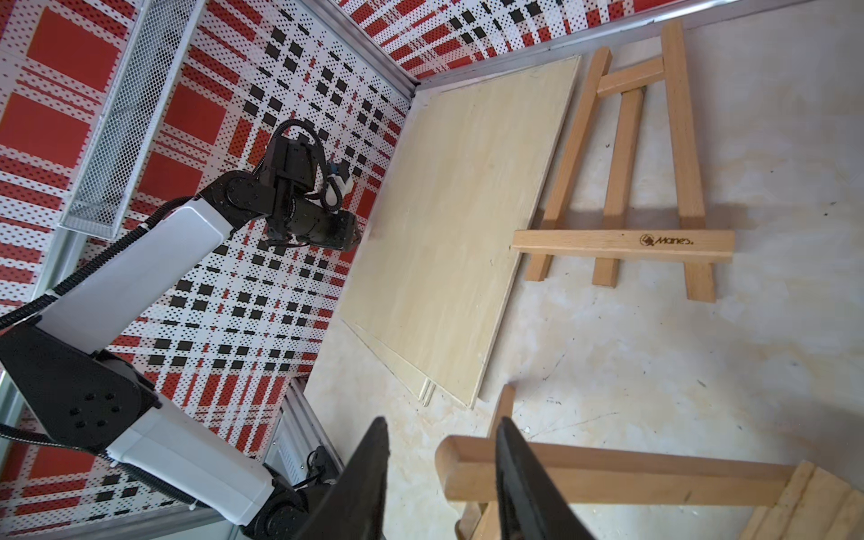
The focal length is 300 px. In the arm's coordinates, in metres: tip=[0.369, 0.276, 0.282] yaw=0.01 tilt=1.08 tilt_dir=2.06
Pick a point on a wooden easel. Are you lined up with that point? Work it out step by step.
Wooden easel: at (697, 248)
Where the gripper would land if it went straight down: (626, 426)
Gap right in the picture: about 0.090 m
Gap up in the picture: about 0.122 m
Picture right, in the arm's axes = (cos(yaw), sin(yaw)) = (cos(0.01), sin(0.01)) = (1.000, 0.010)
Picture up, in the arm's axes = (-sin(yaw), cos(yaw)) = (-0.010, 1.000)
Move = gap right * picture right + gap up * picture up = 0.090 * (1.000, 0.010) + 0.122 * (-0.010, 1.000) = (0.089, 0.123) m
Target = tip + move = (0.369, 0.276) + (0.089, 0.123) = (0.458, 0.399) m
Distance to move = sqrt(0.089^2 + 0.123^2) = 0.152 m
Lined up (within 0.02 m)? 0.152 >= 0.02, so no
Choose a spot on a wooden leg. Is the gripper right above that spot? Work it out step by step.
Wooden leg: at (688, 178)
Where the gripper would land if it went straight down: (626, 426)
Gap right in the picture: about 0.103 m
Gap up in the picture: about 0.194 m
Picture right, in the arm's axes = (cos(yaw), sin(yaw)) = (cos(0.01), sin(0.01)) = (1.000, 0.010)
Picture up, in the arm's axes = (-sin(yaw), cos(yaw)) = (-0.010, 1.000)
Move = gap right * picture right + gap up * picture up = 0.103 * (1.000, 0.010) + 0.194 * (-0.010, 1.000) = (0.101, 0.195) m
Target = tip + move = (0.369, 0.276) + (0.101, 0.195) = (0.470, 0.471) m
Distance to move = sqrt(0.101^2 + 0.195^2) = 0.220 m
Lined up (within 0.02 m)? 0.220 >= 0.02, so no
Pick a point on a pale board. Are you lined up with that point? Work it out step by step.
Pale board: at (433, 268)
Where the gripper would land if it went straight down: (626, 426)
Gap right in the picture: about -0.232 m
Gap up in the picture: about 0.215 m
Picture right, in the arm's axes = (cos(yaw), sin(yaw)) = (cos(0.01), sin(0.01)) = (1.000, 0.010)
Picture up, in the arm's axes = (-sin(yaw), cos(yaw)) = (-0.010, 1.000)
Move = gap right * picture right + gap up * picture up = -0.232 * (1.000, 0.010) + 0.215 * (-0.010, 1.000) = (-0.234, 0.213) m
Target = tip + move = (0.369, 0.276) + (-0.234, 0.213) = (0.135, 0.489) m
Distance to move = sqrt((-0.234)^2 + 0.213^2) = 0.316 m
Lined up (within 0.02 m)? 0.316 >= 0.02, so no
